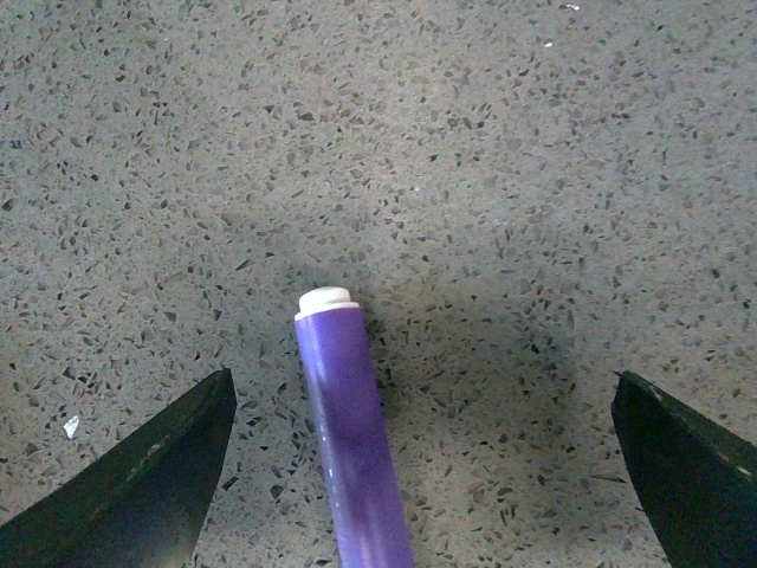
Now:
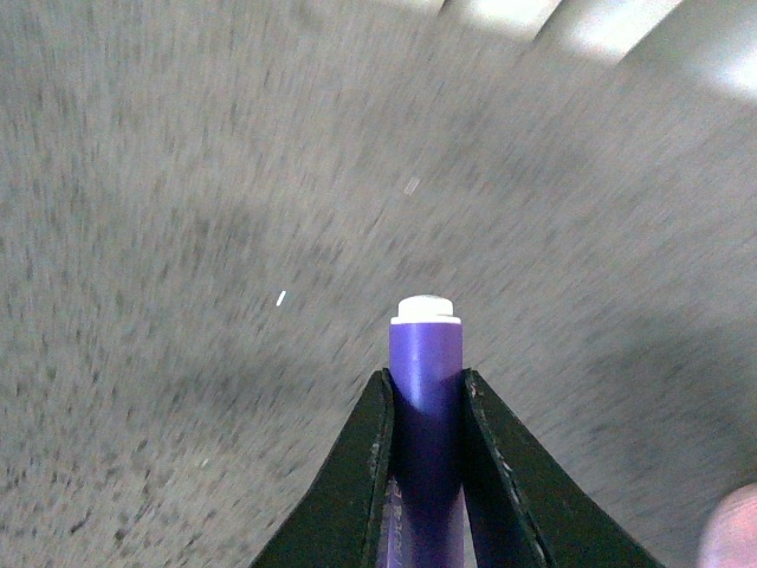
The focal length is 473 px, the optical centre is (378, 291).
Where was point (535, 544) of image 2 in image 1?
on the gripper
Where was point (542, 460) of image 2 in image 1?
on the gripper
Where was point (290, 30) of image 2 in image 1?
out of view
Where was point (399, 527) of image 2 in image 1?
moved
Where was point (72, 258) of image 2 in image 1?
[162, 177]
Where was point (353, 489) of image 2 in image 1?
on the gripper
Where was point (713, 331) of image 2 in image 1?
out of view
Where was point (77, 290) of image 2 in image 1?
[173, 214]
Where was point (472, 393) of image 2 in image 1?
on the gripper
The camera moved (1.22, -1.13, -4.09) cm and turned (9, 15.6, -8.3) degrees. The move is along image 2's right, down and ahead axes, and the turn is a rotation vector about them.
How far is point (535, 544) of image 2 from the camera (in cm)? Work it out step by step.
Match in image 1: it moves with the camera, so can't triangulate
Depth ~ 5.8 cm
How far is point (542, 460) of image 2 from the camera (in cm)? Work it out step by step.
Match in image 1: it moves with the camera, so can't triangulate
Depth ~ 7.2 cm
